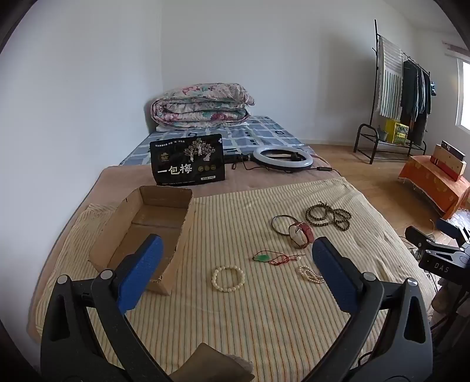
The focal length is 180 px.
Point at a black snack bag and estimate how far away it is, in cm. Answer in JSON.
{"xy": [188, 160], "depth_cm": 55.9}
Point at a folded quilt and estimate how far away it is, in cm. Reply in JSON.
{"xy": [203, 106], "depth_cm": 118.7}
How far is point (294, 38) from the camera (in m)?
1.306
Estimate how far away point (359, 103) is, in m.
1.694
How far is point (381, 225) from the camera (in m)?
0.391
